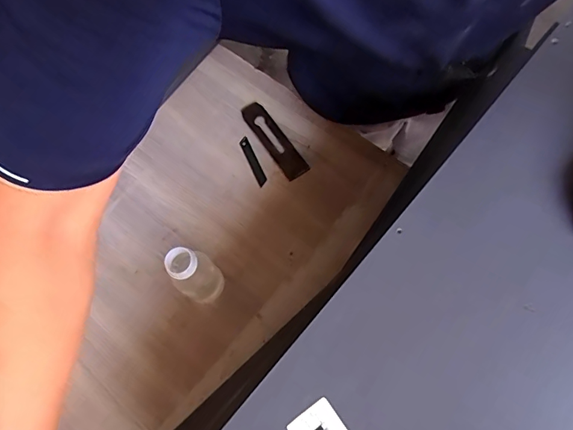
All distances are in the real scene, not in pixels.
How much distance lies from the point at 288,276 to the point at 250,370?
0.183 meters

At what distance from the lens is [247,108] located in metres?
0.800

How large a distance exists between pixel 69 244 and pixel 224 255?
0.413 m

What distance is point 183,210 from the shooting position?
752 mm

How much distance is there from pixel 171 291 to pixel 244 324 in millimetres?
125

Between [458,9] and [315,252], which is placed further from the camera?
[315,252]

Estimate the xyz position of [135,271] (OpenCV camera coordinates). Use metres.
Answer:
(-0.245, 0.091, 0.710)

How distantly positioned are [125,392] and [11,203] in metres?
0.468

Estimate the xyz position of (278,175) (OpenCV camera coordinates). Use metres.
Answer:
(-0.014, -0.067, 0.749)

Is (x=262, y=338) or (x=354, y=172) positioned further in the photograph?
(x=354, y=172)

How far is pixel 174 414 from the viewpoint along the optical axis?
0.620m

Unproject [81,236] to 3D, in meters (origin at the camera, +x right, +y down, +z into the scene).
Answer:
(-0.139, 0.014, 0.296)

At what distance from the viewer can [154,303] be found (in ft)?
2.201

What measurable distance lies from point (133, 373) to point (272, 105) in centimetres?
50.5

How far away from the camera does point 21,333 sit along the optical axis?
0.276 m

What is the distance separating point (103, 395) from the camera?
62.5cm

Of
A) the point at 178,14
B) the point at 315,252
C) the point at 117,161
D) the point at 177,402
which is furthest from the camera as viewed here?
the point at 315,252

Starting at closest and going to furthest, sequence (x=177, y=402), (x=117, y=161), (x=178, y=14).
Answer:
(x=178, y=14) < (x=117, y=161) < (x=177, y=402)

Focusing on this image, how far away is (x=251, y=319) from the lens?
0.663 meters

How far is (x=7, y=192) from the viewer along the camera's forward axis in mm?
249

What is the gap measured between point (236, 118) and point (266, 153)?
0.316 ft

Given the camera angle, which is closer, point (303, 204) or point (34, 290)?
point (34, 290)

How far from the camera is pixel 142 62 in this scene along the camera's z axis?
0.230 m
